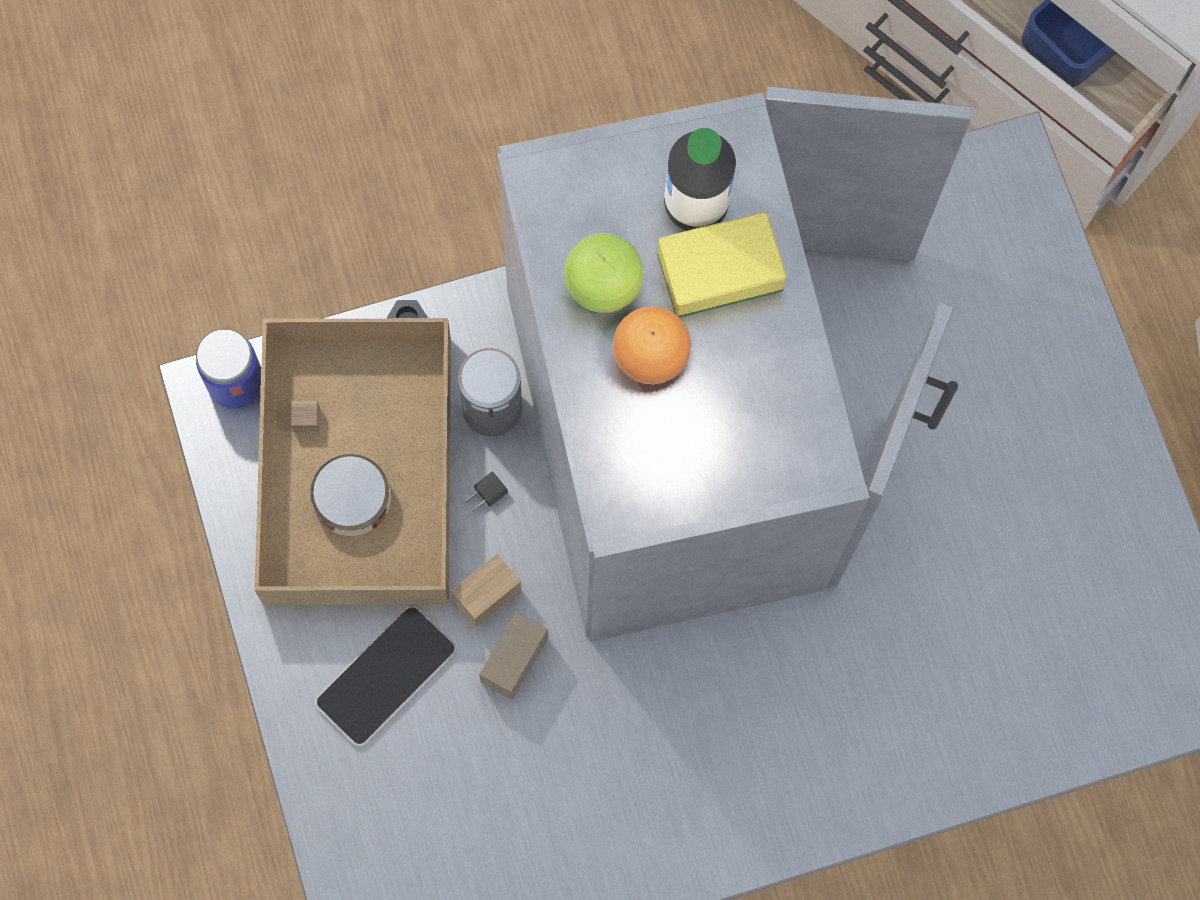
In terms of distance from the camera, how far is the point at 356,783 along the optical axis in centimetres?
260.1

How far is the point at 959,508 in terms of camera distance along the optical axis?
8.823 ft

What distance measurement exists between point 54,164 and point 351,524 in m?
1.30

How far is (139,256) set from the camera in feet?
12.02

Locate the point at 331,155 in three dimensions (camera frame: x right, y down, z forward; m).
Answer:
(-0.405, -0.444, 3.711)

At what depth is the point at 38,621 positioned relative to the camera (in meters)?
3.52

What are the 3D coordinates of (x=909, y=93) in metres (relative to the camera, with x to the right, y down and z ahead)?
(0.472, -0.544, 3.750)

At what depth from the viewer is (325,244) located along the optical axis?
3.67 metres

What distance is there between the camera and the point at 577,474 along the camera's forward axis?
2.27 metres

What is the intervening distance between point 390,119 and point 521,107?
0.654 feet

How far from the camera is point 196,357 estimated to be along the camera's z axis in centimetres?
261.8

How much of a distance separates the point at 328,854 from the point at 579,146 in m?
0.80

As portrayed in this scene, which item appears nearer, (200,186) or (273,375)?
(273,375)

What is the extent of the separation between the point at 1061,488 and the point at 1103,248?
1.08 metres

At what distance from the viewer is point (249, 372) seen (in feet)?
8.63

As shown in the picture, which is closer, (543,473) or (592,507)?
(592,507)

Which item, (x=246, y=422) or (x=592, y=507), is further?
(x=246, y=422)
